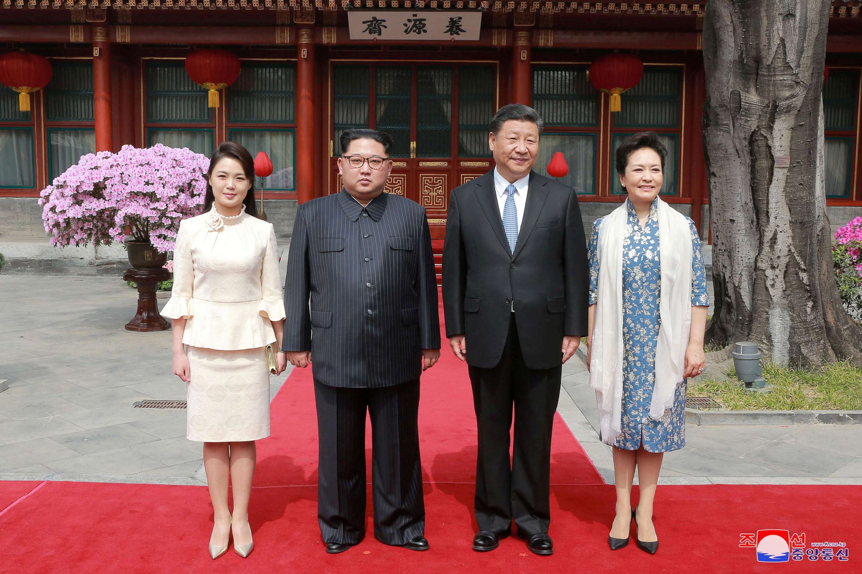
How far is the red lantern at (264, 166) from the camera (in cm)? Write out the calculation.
Edges: (263, 151), (263, 178)
Actual size ≈ 38.8 cm
Size in pixels = 178 - 151 = 27 px
Focal length ≈ 790 px
Depth = focal length · actual size / size in pixels = 790 · 38.8 / 27 = 1135.3 cm
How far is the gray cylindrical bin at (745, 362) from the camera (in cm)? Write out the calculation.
Edges: (743, 341), (751, 382)
Actual size ≈ 28.2 cm
Size in pixels = √((751 - 743)² + (382 - 341)²) = 42 px
Depth = focal length · actual size / size in pixels = 790 · 28.2 / 42 = 530.4 cm
